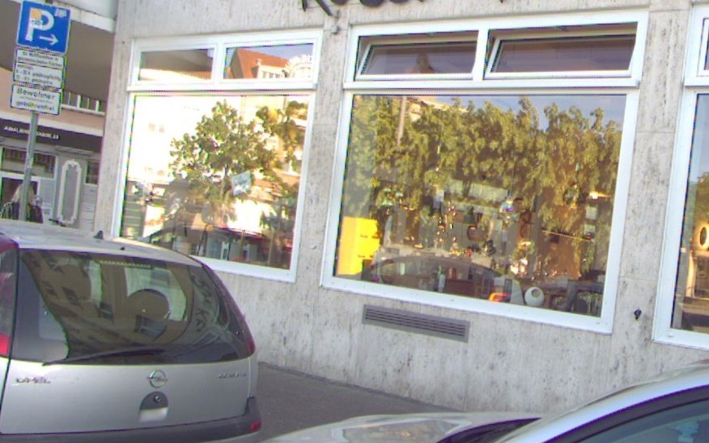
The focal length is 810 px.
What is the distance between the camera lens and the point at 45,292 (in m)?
3.77

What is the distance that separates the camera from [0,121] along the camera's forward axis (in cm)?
2698

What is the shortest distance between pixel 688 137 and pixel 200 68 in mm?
7554

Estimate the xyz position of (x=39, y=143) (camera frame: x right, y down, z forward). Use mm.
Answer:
(-9493, -2230, 27542)

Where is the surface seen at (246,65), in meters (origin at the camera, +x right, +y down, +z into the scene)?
(-1.47, -2.15, 12.30)

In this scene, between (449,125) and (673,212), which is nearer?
(673,212)

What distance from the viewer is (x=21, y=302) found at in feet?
11.8

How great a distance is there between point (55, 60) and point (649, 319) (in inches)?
235

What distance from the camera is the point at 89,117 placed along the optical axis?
92.5 ft

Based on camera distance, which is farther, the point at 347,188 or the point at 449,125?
the point at 449,125

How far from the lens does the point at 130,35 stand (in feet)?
36.0

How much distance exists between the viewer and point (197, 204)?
10.6 m

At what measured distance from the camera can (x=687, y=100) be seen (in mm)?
6090

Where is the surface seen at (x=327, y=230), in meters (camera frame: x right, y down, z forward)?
(-0.24, 0.09, 8.48)

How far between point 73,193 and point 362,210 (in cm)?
2107

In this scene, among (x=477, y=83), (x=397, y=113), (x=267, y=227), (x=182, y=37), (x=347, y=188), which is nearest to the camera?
(x=477, y=83)

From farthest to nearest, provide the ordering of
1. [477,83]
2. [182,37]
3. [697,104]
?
[182,37] > [477,83] > [697,104]

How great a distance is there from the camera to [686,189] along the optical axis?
6.01 m

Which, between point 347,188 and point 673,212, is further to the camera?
point 347,188

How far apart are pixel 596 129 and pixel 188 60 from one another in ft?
18.8

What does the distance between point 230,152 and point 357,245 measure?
4011mm

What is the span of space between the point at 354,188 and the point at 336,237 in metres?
0.60

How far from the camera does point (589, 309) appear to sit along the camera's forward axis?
23.0 feet
